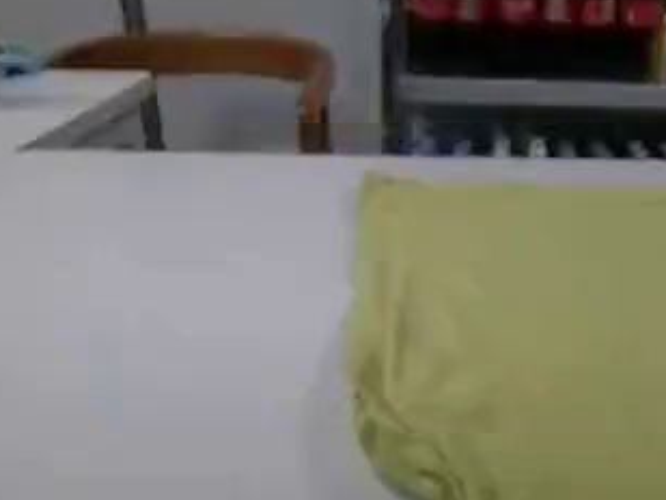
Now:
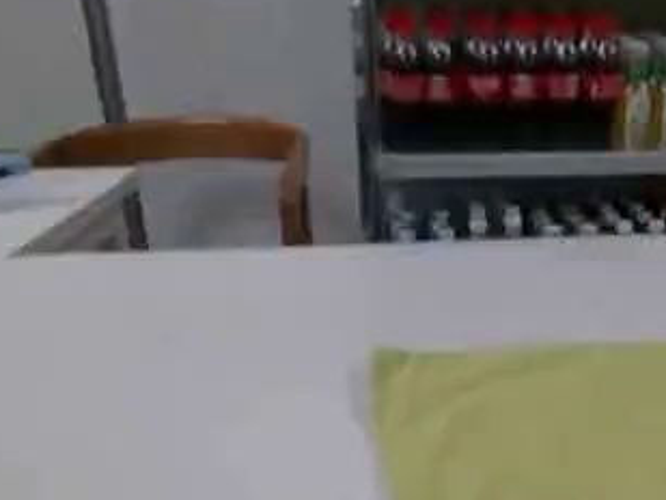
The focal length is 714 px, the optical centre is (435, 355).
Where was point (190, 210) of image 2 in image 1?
[209, 126]
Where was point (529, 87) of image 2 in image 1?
[562, 10]
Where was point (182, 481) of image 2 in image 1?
[169, 369]
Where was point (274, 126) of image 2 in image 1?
[296, 42]
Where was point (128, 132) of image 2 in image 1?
[147, 44]
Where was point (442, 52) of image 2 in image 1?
out of view
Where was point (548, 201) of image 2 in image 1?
[577, 138]
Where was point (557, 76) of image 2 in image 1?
out of view
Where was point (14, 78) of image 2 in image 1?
out of view
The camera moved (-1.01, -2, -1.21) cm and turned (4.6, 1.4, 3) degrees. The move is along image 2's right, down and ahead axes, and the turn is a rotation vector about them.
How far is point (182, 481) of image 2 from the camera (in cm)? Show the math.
Match in image 1: (169, 369)
Lens distortion: small
Without the rotation = (169, 369) rotated by (-4.6, -1.4, -3) degrees = (150, 442)
Shift in y = 442 − 481 = -39 px
Pixels from centre = 442 − 355 = 87 px
Depth = (focal length × move down − pixels from centre × move ahead) / shift = (714 × (-2) − 87 × (-1.21)) / (-39) = (-1428 − (-105.27)) / (-39) = -1322.73 / (-39) = 33.9 cm
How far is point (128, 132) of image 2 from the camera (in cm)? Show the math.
Match in image 1: (147, 44)
Lens distortion: small
Without the rotation = (147, 44) rotated by (-4.6, -1.4, -3) degrees = (121, 123)
Shift in y = 123 − 132 = -9 px, too small to triangulate
Depth by eye ≈ 150.7 cm
